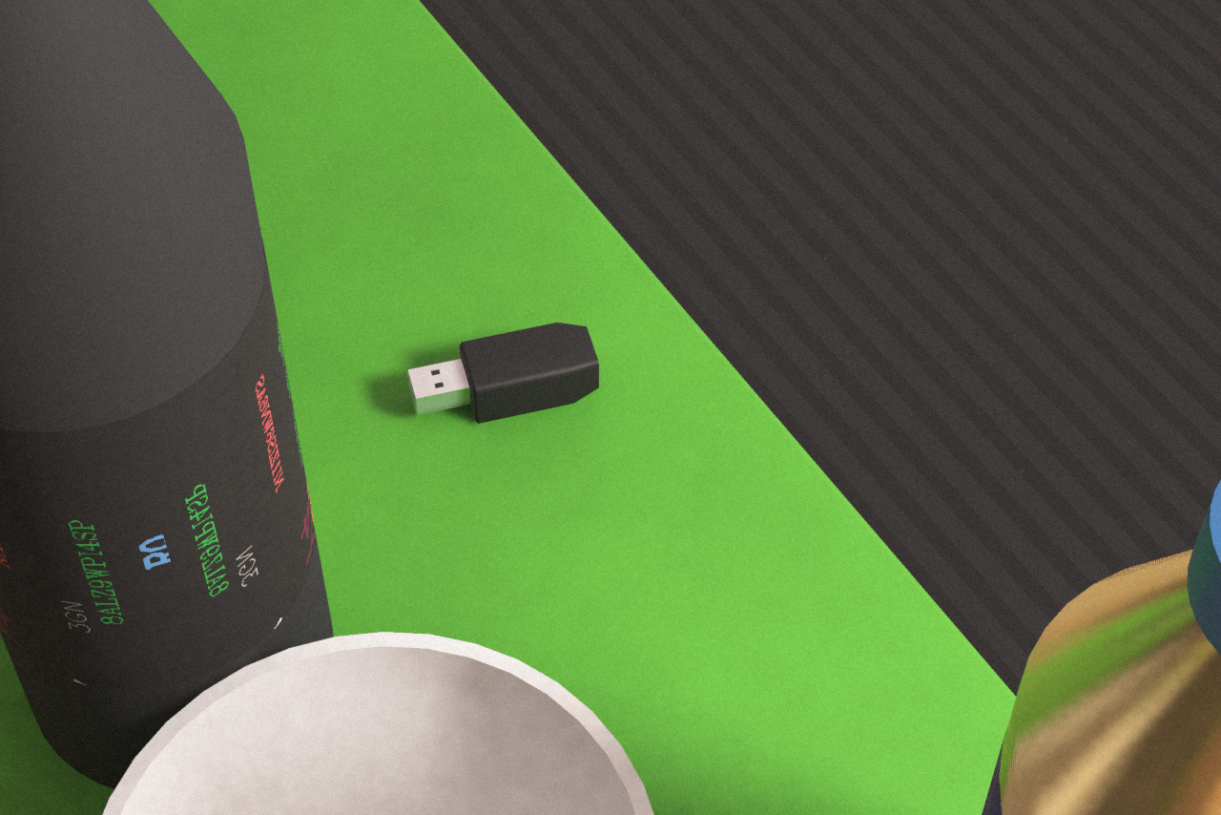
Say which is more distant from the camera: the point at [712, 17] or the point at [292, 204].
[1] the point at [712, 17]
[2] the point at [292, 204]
1

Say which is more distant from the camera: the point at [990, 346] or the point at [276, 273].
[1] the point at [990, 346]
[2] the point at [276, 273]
1

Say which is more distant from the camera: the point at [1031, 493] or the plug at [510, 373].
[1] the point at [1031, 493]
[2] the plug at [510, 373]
1

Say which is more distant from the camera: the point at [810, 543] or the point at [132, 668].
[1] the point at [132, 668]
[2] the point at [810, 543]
2

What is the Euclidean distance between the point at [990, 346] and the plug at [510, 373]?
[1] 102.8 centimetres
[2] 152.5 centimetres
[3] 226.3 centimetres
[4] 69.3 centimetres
1

